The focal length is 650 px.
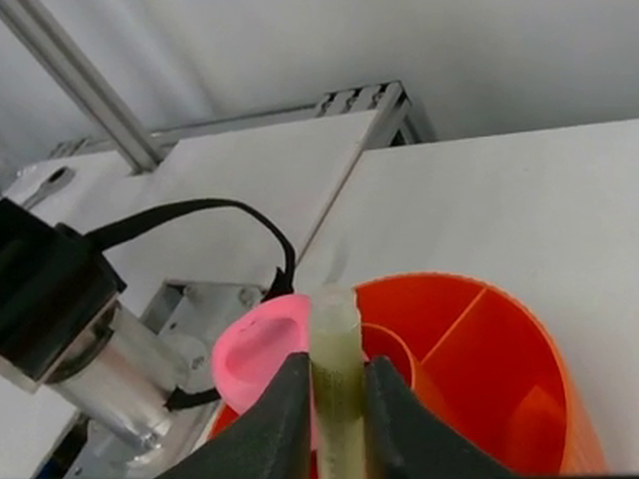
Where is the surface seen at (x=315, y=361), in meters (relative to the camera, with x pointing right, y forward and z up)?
(-0.001, 0.136, -0.026)

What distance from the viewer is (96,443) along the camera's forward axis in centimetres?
43.3

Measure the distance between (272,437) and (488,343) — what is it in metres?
0.18

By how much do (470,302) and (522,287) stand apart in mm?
117

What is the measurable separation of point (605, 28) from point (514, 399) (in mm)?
336

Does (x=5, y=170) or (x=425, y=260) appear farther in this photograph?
(x=5, y=170)

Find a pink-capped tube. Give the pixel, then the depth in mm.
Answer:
[259,341], 197 mm

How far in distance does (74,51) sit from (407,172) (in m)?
0.38

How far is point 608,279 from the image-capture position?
336 millimetres

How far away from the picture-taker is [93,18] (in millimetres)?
753

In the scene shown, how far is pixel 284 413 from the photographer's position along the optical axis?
104 millimetres

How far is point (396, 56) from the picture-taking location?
0.59 meters

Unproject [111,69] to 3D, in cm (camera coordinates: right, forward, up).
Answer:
(-25.2, 80.8, 20.5)

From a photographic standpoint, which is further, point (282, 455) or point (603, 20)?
point (603, 20)

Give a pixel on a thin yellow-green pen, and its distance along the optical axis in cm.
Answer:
[338, 433], 13.8 cm

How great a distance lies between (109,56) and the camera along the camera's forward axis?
0.79m

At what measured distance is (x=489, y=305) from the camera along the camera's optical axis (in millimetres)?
248

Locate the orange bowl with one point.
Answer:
[536,354]

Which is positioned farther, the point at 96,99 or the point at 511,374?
the point at 96,99

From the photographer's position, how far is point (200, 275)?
1.744ft
